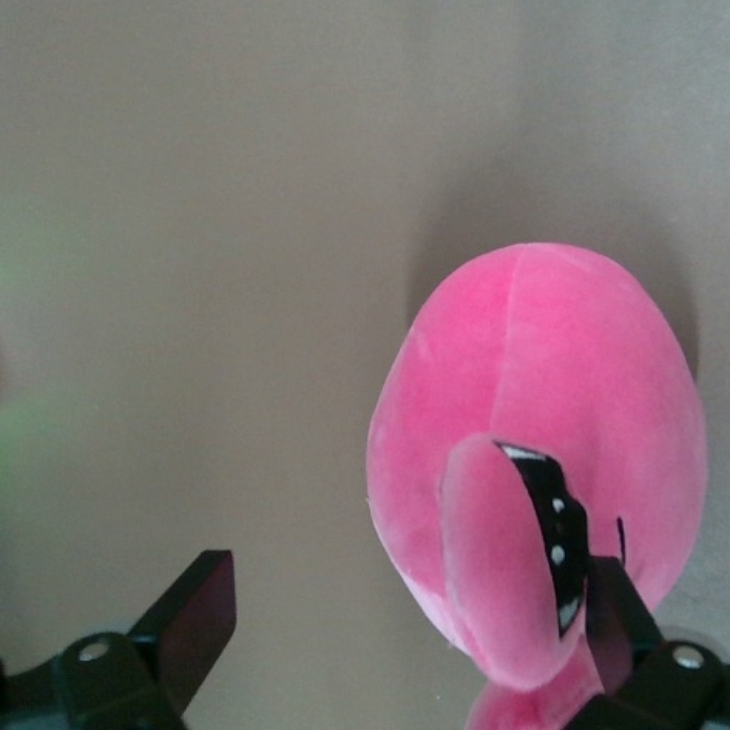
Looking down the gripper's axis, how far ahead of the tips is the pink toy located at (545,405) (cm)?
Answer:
4.0 centimeters.
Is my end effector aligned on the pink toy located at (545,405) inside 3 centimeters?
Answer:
No.
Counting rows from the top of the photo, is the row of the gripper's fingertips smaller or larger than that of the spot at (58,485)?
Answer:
Larger.
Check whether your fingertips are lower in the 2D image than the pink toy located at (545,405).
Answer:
Yes.
